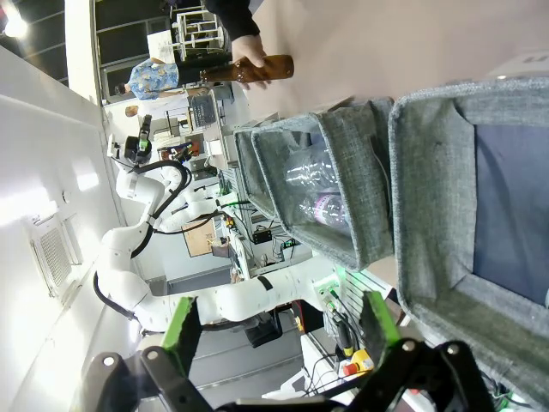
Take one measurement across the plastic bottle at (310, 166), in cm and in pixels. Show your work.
Physical size: about 8.2 cm
Edge pixels: (310, 146), (312, 191)
Apparent size = sqrt((312 - 310)^2 + (191 - 146)^2) = 45 px
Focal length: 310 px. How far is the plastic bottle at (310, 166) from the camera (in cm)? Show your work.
Distance = focal length * physical size / apparent size = 310 * 8.2 / 45 = 56.5 cm
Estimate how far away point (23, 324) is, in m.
1.652
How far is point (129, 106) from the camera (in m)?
4.855
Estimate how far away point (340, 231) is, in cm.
51.7
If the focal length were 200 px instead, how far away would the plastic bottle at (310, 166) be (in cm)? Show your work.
Distance = focal length * physical size / apparent size = 200 * 8.2 / 45 = 36.4 cm
